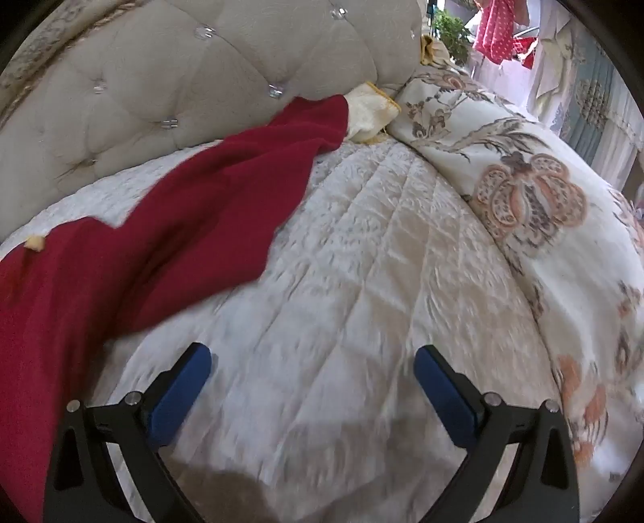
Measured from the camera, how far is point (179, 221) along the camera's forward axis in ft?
0.41

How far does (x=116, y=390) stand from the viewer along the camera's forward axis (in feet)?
0.32

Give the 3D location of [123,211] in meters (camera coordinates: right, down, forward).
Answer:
(-0.186, -0.062, 0.187)

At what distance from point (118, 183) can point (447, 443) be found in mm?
401

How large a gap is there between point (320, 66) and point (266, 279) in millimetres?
291

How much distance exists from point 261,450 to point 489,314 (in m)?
0.16

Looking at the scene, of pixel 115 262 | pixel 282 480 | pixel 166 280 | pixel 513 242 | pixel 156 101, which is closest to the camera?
pixel 282 480

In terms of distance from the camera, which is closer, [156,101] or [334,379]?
[334,379]

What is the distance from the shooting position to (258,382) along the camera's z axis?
0.11 m

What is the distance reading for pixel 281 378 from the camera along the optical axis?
108mm

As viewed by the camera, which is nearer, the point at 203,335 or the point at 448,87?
the point at 203,335

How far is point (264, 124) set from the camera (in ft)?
0.97

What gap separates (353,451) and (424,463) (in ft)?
0.12

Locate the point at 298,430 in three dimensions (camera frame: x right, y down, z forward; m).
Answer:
(-0.006, 0.069, 0.093)

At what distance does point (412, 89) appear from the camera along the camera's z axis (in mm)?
278

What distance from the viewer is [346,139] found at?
0.26 metres

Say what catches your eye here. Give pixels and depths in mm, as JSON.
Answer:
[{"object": "sleeve", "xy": [314, 121], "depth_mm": 240}]

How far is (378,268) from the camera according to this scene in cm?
14.8
